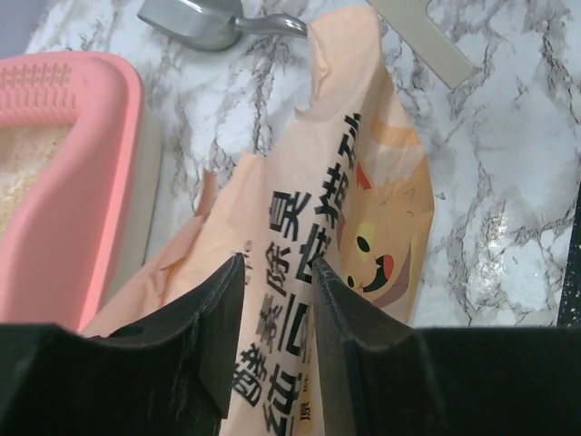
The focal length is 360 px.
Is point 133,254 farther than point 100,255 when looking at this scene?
Yes

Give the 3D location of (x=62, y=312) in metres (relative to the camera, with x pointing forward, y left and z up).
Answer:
(0.269, 0.177, -0.069)

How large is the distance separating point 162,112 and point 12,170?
217 mm

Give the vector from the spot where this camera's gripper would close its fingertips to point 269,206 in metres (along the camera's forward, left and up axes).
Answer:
(0.020, 0.005, 0.026)

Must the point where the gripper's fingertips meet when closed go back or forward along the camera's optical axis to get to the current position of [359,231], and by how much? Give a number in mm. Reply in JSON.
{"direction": "forward", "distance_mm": 66}

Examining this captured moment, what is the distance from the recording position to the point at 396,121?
0.226 m

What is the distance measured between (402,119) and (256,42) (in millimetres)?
271

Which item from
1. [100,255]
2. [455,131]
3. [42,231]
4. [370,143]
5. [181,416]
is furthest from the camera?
[455,131]

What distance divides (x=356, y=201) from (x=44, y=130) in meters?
0.454

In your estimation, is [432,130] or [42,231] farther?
[432,130]

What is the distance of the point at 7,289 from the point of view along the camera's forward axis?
9.30 inches

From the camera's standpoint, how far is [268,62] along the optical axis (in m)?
0.412

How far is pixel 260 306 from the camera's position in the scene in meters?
0.165

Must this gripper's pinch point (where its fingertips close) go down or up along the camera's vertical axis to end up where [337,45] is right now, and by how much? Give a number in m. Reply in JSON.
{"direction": "up", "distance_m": 0.121}

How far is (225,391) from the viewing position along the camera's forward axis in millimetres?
105

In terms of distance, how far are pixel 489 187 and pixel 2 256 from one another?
39.0 centimetres

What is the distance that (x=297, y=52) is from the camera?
0.406 meters

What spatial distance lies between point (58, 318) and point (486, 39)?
465mm

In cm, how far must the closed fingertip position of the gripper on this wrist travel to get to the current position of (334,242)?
3.4

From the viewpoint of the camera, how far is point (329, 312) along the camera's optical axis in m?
0.090

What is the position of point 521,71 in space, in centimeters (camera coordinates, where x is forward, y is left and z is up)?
(34.3, -22.3, 14.7)

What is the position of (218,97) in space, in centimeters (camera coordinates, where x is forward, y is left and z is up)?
(41.4, 8.7, 14.6)

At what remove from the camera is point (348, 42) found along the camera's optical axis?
0.669ft

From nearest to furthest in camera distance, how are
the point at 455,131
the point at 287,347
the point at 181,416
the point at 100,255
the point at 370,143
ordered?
the point at 181,416 < the point at 287,347 < the point at 370,143 < the point at 100,255 < the point at 455,131

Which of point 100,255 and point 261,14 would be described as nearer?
point 100,255

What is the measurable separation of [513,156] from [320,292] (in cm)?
30.2

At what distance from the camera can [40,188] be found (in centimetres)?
26.0
